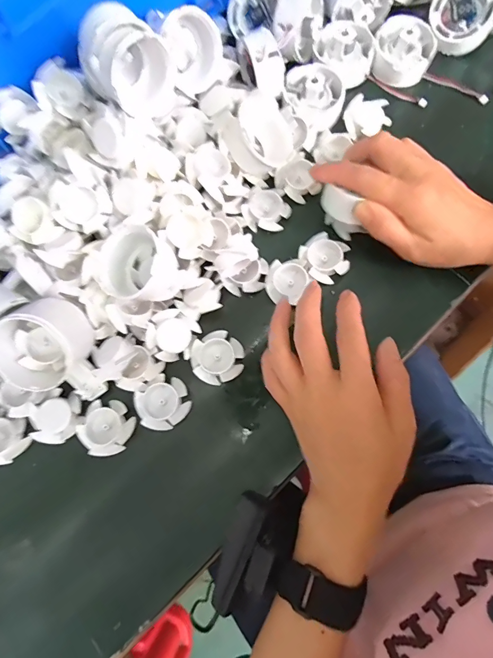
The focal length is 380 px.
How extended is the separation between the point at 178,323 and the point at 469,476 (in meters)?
0.379

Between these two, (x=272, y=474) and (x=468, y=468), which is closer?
(x=272, y=474)

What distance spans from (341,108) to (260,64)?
0.264 feet

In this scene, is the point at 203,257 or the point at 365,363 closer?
the point at 365,363

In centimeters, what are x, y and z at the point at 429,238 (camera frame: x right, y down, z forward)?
(13.4, -6.6, 28.1)

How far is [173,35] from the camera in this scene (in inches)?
13.13

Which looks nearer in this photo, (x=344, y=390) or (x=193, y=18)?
(x=344, y=390)

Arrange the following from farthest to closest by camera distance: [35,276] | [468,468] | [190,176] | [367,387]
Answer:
[468,468] → [190,176] → [35,276] → [367,387]

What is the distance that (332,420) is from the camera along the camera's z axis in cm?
24.7

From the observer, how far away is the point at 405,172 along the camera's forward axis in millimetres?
282

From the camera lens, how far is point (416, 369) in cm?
50.2

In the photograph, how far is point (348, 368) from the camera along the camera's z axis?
0.826 ft

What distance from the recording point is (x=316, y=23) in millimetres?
345

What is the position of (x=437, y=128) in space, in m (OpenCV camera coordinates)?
(0.175, -0.184, 0.352)

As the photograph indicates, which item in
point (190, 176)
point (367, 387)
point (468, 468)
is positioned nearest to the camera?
point (367, 387)

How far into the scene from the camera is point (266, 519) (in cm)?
25.8

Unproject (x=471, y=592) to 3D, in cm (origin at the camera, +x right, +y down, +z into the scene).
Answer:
(11.7, 13.7, 20.0)

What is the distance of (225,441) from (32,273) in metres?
0.200

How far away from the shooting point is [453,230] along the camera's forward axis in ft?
0.906

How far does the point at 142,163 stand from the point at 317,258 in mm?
158

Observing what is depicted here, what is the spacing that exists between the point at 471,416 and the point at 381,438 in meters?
0.325

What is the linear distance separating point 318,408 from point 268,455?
0.333 feet

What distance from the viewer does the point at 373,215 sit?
0.286 meters
